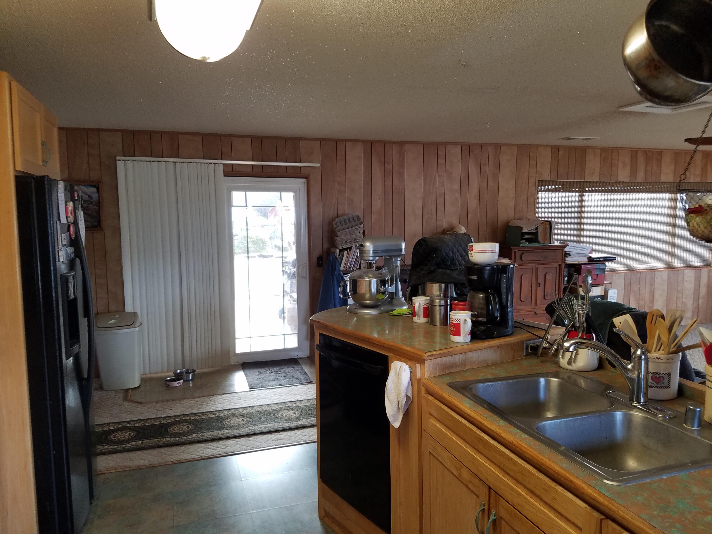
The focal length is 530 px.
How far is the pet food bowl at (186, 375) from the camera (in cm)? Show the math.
Edges: (173, 372), (195, 371)
Physical span ≈ 22.6 cm
Span in pixels = √((195 - 173)² + (372 - 371)²) = 22 px
Distance from the camera = focal length × physical span / span in pixels = 530 × 22.6 / 22 = 544.5 cm
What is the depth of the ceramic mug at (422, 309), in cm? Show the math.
Edges: (420, 296), (420, 322)
Physical span ≈ 13.3 cm
Span in pixels = 322 - 296 = 26 px
Distance from the camera = focal length × physical span / span in pixels = 530 × 13.3 / 26 = 271.1 cm
